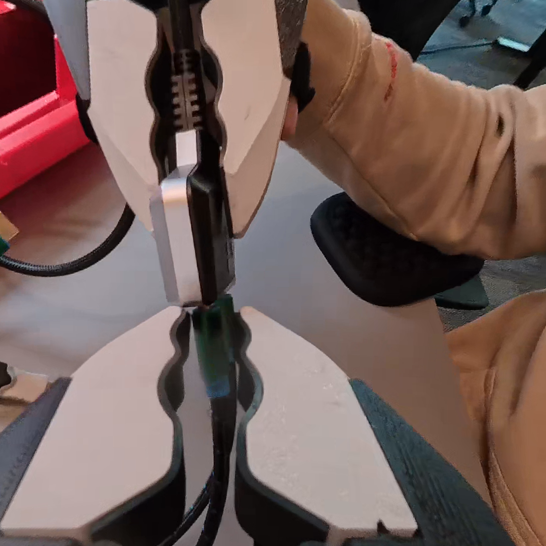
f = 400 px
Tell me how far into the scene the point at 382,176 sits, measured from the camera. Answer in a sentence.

By my estimate, the point at 382,176 is 352 mm from the camera.

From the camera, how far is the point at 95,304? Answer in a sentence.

The camera depth at the point at 95,304 is 276 mm.

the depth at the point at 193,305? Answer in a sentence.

The camera sees the point at 193,305 at a depth of 124 mm.

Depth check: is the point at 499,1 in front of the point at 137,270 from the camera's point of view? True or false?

False.

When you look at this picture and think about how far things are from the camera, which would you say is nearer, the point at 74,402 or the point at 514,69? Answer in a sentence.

Comparing the point at 74,402 and the point at 514,69, the smaller distance from the camera belongs to the point at 74,402.

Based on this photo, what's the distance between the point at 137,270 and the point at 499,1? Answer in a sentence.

The point at 499,1 lies at a distance from the point at 137,270 of about 4148 mm.

